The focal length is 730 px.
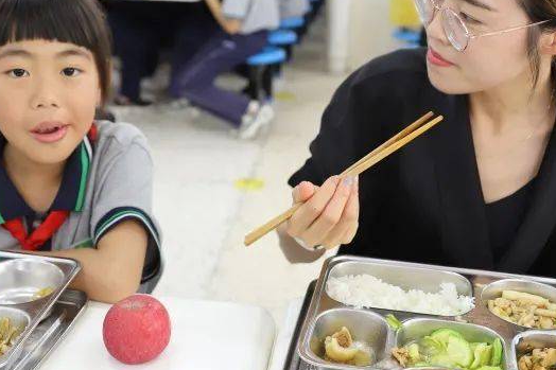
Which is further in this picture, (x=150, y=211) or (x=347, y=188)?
(x=150, y=211)

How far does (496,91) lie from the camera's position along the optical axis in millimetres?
1450

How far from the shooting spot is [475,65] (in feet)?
4.11

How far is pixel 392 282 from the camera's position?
1.22 metres

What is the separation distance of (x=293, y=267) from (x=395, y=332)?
6.29ft

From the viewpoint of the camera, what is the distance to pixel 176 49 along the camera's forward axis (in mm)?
5260

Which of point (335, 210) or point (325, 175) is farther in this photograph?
point (325, 175)

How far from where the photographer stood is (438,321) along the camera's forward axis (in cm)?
109

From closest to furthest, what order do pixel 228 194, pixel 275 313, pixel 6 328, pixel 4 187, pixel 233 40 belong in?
1. pixel 6 328
2. pixel 4 187
3. pixel 275 313
4. pixel 228 194
5. pixel 233 40

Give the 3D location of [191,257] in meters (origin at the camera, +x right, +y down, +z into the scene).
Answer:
(-0.36, 0.30, 3.04)

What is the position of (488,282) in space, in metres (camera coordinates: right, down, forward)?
(0.34, 0.16, 1.20)

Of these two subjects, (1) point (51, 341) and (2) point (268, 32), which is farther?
(2) point (268, 32)

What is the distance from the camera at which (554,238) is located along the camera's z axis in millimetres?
1505

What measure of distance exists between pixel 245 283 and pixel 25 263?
5.47 feet

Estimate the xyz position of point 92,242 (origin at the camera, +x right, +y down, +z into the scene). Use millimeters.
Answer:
(-359, 110, 1406)

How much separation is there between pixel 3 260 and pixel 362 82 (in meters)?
0.78

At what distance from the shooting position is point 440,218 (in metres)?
1.46

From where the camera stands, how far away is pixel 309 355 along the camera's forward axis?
98cm

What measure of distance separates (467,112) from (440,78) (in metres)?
0.16

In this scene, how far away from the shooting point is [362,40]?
6111mm

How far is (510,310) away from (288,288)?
1.72m

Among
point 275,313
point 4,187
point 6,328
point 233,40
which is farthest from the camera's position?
point 233,40

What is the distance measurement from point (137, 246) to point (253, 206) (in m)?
2.19
